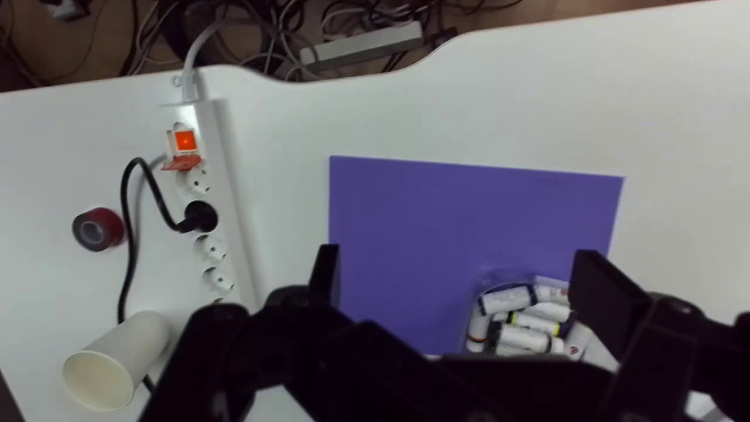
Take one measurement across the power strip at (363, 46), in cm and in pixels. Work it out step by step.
Physical span: about 32.1 cm
Endpoints: (301, 62), (422, 33)
Span in pixels = sqrt((422 - 301)^2 + (62 - 33)^2) = 124 px
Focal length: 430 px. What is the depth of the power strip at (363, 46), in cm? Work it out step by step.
Distance = focal length * physical span / span in pixels = 430 * 32.1 / 124 = 111.3 cm
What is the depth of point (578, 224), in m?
0.485
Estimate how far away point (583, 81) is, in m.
0.441
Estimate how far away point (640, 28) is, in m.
0.421
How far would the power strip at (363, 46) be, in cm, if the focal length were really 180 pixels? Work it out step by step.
Distance = focal length * physical span / span in pixels = 180 * 32.1 / 124 = 46.6 cm
